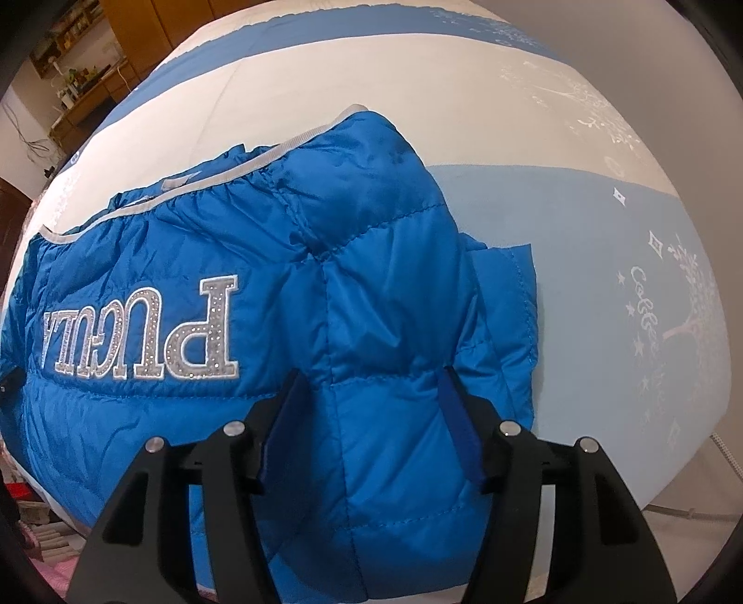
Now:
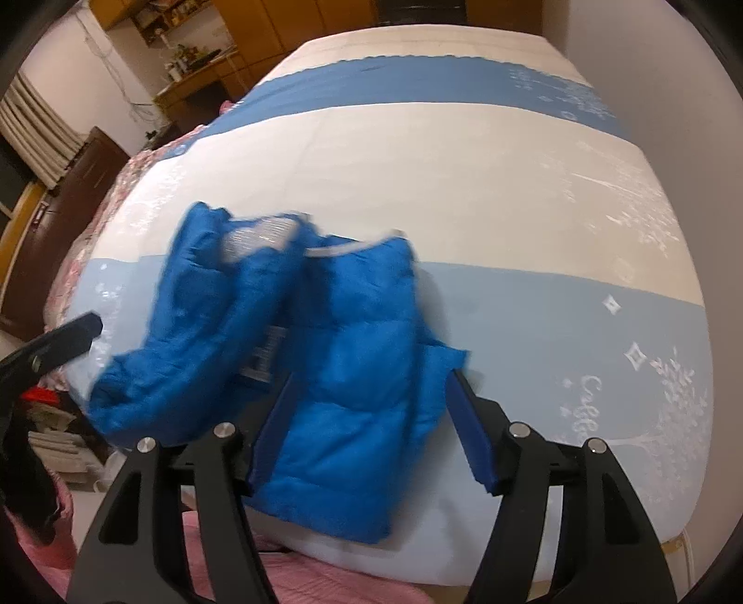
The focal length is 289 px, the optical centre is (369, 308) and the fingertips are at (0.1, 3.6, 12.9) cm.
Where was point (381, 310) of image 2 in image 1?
[395, 200]
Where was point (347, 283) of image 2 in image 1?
[318, 183]
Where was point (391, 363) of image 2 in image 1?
[445, 274]
